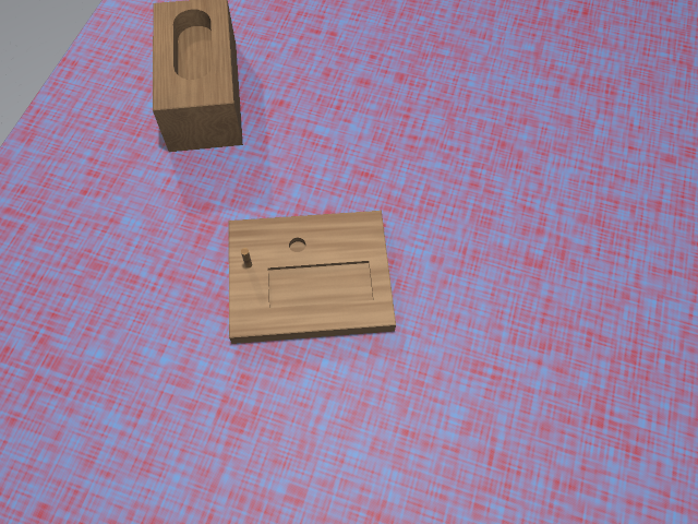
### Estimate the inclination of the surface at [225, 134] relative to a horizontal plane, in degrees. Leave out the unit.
90

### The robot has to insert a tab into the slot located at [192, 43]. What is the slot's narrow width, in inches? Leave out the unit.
1

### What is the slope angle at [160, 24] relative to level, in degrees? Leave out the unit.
0

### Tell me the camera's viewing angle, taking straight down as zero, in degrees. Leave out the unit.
26

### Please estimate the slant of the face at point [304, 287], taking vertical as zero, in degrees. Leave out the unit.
90

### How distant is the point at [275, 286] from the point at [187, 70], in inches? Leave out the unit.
6

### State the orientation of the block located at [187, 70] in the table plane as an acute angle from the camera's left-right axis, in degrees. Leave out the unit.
83

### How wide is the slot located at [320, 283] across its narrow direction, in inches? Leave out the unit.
1

